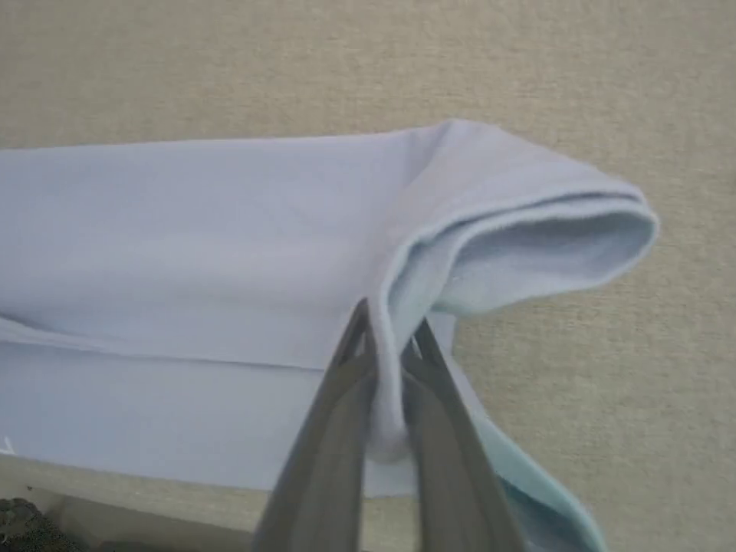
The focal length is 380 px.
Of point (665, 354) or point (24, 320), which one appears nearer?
point (665, 354)

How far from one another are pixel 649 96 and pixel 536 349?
12.9cm

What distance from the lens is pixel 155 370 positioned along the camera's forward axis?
178mm

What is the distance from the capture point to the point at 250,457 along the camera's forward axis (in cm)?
16.9

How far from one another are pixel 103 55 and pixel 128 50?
0.052ft

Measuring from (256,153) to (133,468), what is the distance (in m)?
0.16

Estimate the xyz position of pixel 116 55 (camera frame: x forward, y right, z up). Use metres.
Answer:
(0.213, -0.144, 0.127)

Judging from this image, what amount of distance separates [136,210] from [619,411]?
0.24 metres

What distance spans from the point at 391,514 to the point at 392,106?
0.613 ft

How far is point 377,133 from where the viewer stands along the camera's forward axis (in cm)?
17.9

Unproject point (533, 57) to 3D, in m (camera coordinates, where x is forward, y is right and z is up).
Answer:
(0.179, 0.081, 0.106)

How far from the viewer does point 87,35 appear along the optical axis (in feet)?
0.72

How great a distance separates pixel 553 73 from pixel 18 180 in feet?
0.93

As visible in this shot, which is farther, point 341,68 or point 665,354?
point 341,68

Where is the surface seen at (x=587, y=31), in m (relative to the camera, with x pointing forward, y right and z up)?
(0.179, 0.108, 0.120)

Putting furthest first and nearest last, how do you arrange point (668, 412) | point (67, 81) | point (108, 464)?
point (67, 81)
point (108, 464)
point (668, 412)

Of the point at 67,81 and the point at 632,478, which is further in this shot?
the point at 67,81

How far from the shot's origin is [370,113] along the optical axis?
18.2 centimetres

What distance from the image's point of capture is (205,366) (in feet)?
0.58

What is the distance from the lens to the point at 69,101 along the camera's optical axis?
0.692ft

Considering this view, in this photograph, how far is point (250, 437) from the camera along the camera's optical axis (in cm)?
17.0

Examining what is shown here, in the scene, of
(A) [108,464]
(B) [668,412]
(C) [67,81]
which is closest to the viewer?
(B) [668,412]

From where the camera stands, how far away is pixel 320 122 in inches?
7.30
